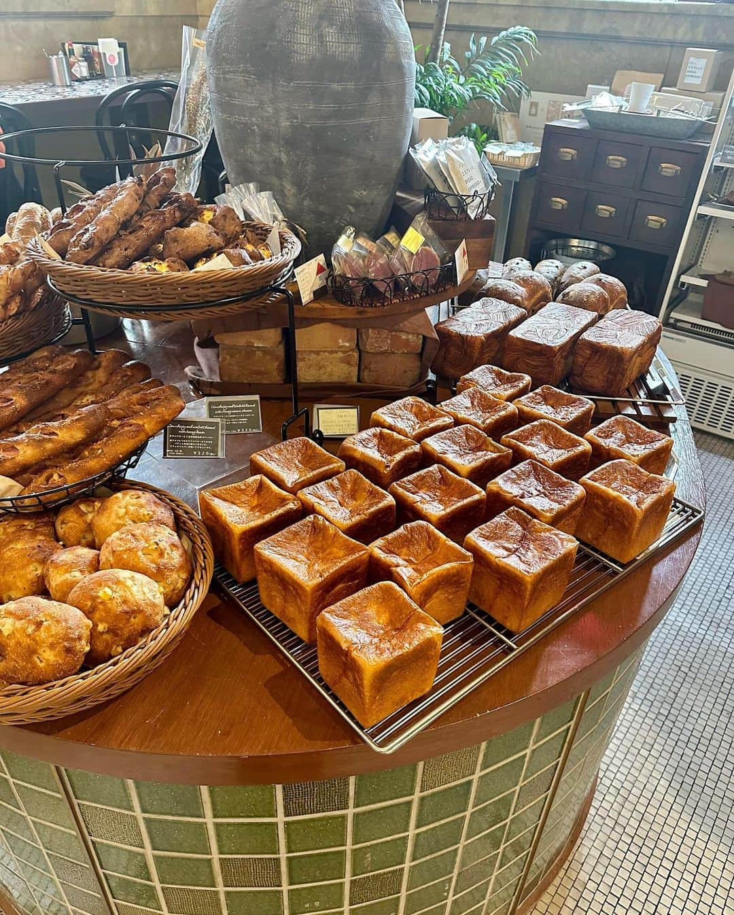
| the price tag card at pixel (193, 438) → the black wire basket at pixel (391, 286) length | 38 centimeters |
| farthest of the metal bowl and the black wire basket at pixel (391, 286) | The metal bowl |
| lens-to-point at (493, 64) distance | 301 centimeters |
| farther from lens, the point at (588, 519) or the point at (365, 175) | The point at (365, 175) |
